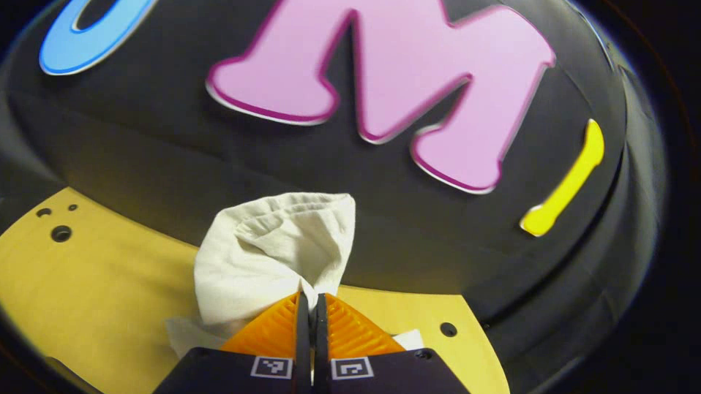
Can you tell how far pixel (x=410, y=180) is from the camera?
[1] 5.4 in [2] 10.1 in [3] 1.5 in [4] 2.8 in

[2] 10.1 in

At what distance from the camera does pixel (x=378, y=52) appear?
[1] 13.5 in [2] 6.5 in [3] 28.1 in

[2] 6.5 in

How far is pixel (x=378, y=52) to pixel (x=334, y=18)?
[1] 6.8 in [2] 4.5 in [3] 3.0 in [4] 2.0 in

[4] 2.0 in

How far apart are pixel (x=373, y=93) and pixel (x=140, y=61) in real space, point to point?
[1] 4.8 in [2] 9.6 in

[2] 9.6 in

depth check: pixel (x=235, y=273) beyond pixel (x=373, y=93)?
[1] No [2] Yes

[1] No

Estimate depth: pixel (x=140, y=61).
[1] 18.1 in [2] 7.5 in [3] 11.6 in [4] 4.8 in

[4] 4.8 in

